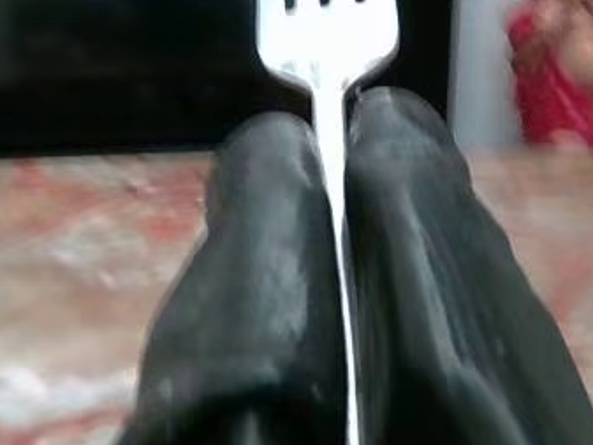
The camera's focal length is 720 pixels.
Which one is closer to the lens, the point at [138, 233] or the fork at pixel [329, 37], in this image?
The fork at pixel [329, 37]
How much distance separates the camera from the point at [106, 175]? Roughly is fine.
Approximately 898 mm
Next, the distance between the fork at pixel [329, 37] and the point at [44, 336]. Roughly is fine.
Approximately 416 mm
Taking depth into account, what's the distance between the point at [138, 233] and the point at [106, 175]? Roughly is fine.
Approximately 247 mm
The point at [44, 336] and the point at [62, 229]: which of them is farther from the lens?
The point at [62, 229]
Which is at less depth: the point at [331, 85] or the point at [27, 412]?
The point at [331, 85]
